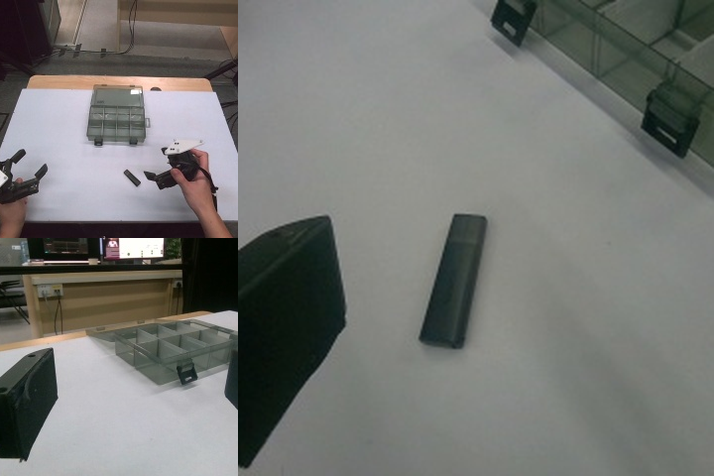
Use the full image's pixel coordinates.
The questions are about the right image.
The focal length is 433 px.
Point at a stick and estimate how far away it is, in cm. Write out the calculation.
Position in the image: (455, 280)
Edge pixels: (440, 345), (473, 214)
Span in the image = sqrt((473 - 440)^2 + (345 - 214)^2) = 135 px
Physical span ≈ 6.1 cm
Distance = focal length * physical span / span in the image = 433 * 6.1 / 135 = 19.6 cm
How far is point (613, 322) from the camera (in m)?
0.177
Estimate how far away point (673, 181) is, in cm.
20.8
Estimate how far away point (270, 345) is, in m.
0.066
